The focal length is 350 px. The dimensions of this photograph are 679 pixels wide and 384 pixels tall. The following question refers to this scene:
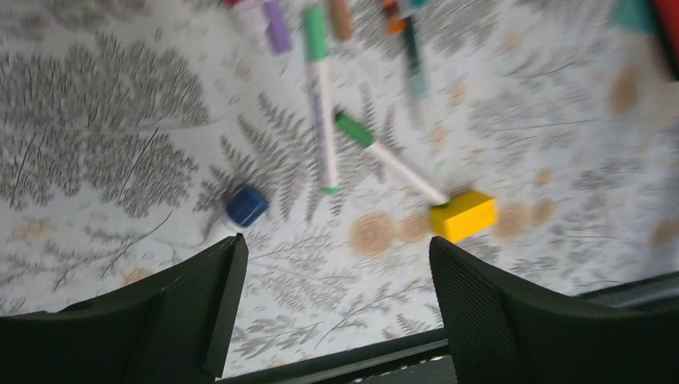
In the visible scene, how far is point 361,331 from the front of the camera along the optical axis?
315 millimetres

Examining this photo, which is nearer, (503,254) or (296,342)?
(296,342)

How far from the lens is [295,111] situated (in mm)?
235

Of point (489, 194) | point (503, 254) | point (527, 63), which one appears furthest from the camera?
point (503, 254)

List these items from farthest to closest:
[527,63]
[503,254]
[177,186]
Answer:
[503,254] → [527,63] → [177,186]

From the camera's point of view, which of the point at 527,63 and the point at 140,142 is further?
the point at 527,63

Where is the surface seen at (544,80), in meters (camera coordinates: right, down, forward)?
(0.178, -0.101, 0.298)

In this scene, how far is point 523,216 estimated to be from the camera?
33.9cm

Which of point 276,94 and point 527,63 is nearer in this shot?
point 276,94

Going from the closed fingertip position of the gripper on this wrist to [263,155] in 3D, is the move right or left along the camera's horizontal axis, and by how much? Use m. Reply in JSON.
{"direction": "left", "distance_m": 0.051}

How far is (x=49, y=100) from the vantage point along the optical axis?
188 mm

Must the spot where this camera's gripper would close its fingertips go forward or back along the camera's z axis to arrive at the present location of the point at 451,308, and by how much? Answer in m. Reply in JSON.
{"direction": "back", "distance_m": 0.034}

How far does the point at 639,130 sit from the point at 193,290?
452 mm

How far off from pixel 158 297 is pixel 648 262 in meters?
0.576

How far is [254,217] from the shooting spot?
23.0 centimetres

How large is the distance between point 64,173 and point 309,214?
0.507 ft

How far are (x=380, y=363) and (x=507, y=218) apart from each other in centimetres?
18.8

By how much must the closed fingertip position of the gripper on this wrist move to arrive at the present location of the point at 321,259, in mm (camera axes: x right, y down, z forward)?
(-14, 33, 128)

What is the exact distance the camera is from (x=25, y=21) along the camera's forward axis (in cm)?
17.6

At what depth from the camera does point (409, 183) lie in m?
0.281

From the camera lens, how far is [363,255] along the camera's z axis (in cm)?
28.9

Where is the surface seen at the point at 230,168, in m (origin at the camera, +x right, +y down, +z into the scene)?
(-0.075, -0.018, 0.232)

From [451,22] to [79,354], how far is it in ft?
0.917

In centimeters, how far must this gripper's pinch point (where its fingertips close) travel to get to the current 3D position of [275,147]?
11.1

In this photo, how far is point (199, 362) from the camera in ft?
0.325

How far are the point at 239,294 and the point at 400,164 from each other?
0.545 ft

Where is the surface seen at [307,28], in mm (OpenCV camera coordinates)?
(-21, -105, 216)
